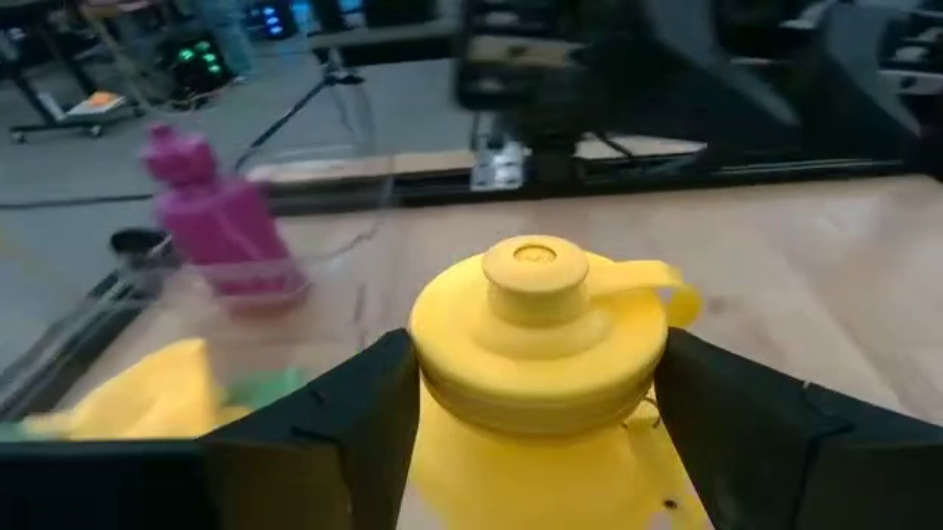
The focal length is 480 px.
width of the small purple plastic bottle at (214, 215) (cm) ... 8.1
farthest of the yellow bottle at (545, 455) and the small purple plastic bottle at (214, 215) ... small purple plastic bottle
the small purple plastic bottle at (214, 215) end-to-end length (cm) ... 16.2
